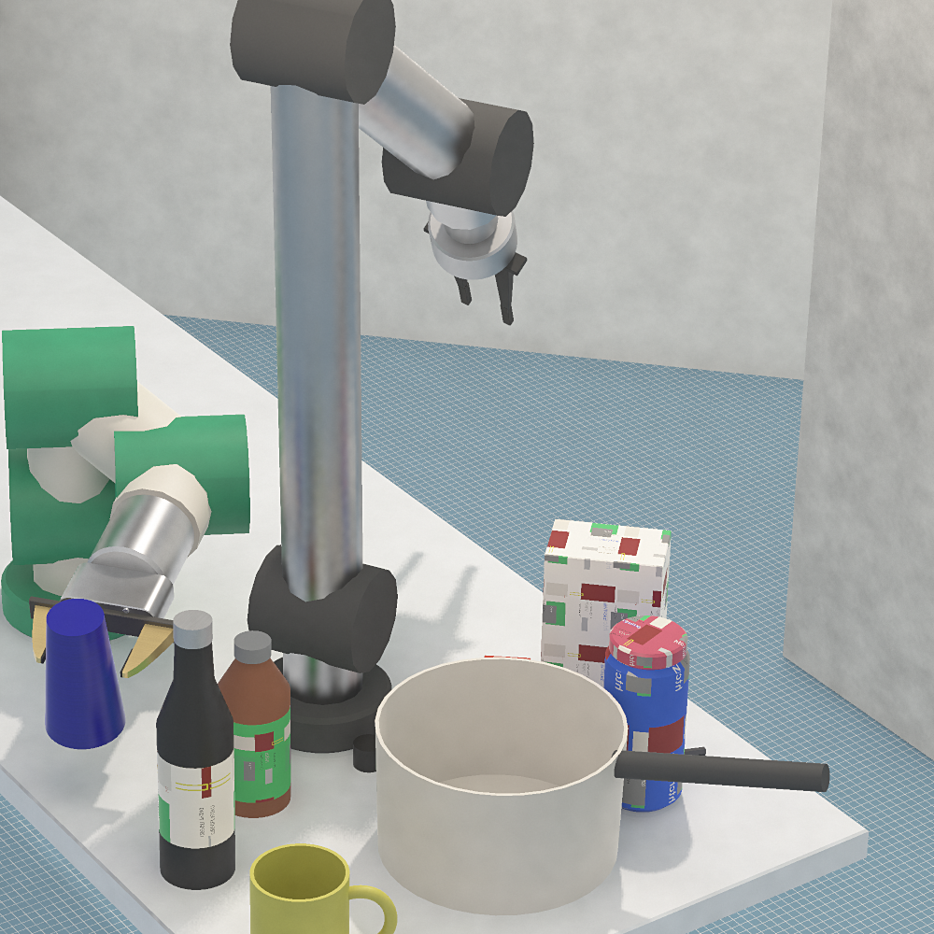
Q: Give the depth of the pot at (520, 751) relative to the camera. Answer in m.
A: Roughly 2.88 m
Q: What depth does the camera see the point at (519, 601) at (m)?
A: Roughly 3.14 m
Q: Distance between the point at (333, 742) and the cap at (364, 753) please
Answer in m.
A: Roughly 0.04 m
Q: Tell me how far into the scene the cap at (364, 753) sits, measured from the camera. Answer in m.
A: Roughly 2.88 m
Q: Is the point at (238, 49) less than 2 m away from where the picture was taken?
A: No
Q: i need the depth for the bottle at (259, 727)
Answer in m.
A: Roughly 2.79 m
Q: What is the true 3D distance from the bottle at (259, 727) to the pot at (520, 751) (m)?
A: Roughly 0.23 m
